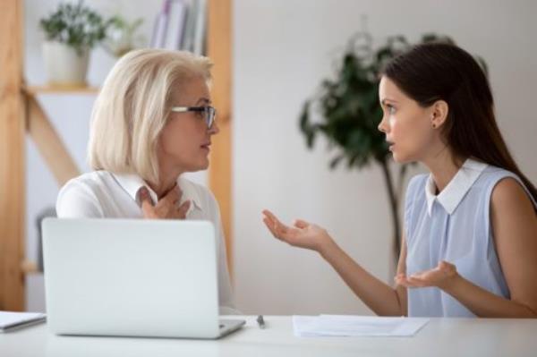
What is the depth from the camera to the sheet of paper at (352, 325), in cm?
263.3
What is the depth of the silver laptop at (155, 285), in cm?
253.1
